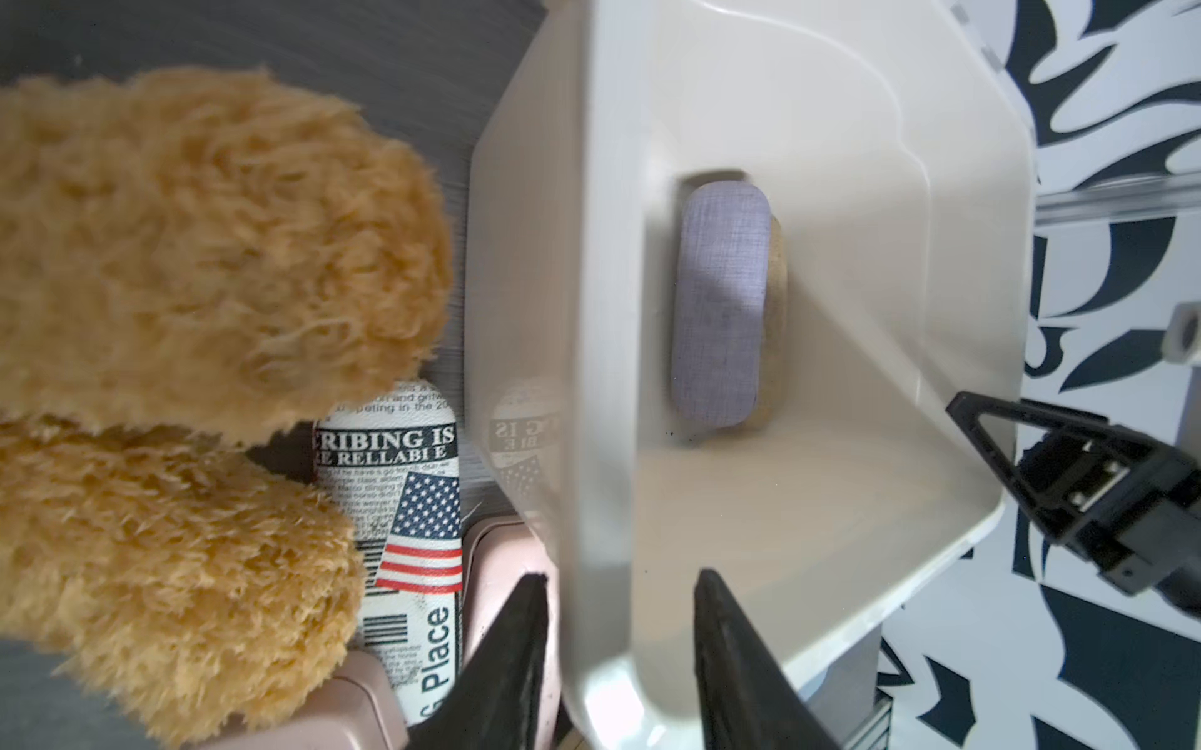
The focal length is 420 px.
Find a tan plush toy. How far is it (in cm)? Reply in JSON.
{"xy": [227, 235], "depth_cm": 6.8}
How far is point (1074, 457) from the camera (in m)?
0.219
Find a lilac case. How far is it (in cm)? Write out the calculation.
Position in the image: (727, 212)
Endpoints: (675, 300), (763, 307)
Span in pixels = sqrt((763 - 675)^2 + (307 - 300)^2) = 88 px
Physical span ≈ 5.8 cm
Depth = focal length * physical span / span in pixels = 420 * 5.8 / 88 = 27.7 cm
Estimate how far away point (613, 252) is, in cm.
8.4
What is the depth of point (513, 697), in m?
0.070
